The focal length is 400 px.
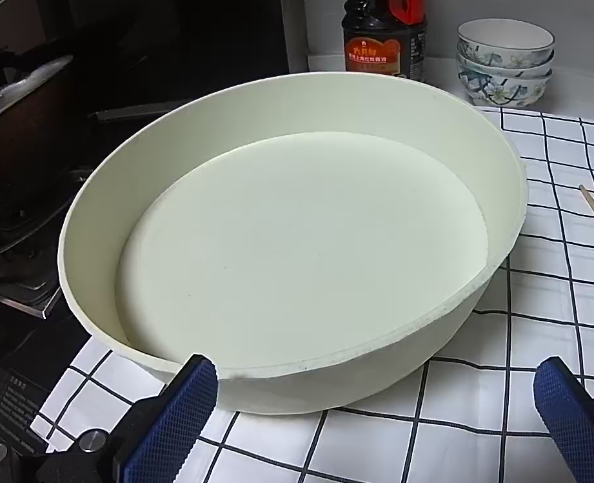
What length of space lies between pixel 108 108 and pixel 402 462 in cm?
67.6

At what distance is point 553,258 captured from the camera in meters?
0.239

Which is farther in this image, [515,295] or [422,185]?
[422,185]

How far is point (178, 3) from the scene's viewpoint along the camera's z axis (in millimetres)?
449

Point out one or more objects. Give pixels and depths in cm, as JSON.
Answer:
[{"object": "large cream basin", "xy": [291, 229], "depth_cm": 26.9}, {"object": "checked cloth", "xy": [440, 462], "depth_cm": 15.9}]

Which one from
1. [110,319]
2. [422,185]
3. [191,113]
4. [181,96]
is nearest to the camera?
[110,319]

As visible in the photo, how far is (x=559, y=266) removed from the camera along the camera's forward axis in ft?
0.764

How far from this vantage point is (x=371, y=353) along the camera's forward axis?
0.424ft

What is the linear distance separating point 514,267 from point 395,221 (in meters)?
0.090

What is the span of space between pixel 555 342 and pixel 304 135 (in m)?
0.274

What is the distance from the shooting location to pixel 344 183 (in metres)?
0.298

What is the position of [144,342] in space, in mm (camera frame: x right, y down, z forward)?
(-93, 58, 218)

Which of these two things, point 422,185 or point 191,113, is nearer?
point 422,185

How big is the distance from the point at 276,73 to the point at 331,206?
0.944ft

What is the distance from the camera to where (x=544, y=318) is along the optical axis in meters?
0.206

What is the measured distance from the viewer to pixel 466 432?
6.57 inches

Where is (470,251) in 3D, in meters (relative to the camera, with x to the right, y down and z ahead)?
(0.107, 0.006, 0.229)

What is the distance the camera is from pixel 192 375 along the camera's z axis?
97mm
